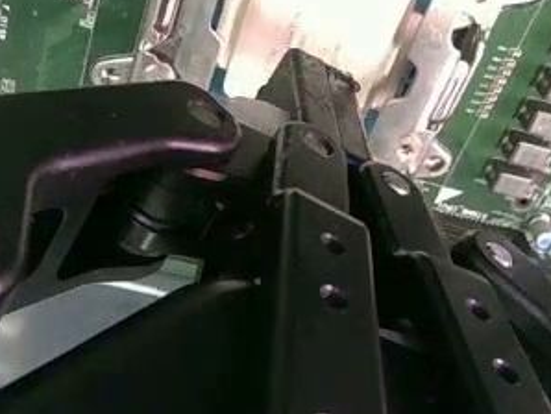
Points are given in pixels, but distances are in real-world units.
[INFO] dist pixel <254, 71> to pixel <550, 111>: 0.081 metres.
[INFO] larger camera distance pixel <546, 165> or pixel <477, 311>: Pixel <546, 165>.
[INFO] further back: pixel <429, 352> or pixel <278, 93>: Pixel <278, 93>.
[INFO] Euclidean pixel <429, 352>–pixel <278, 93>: 0.071 metres.
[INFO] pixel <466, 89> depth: 0.200 metres.
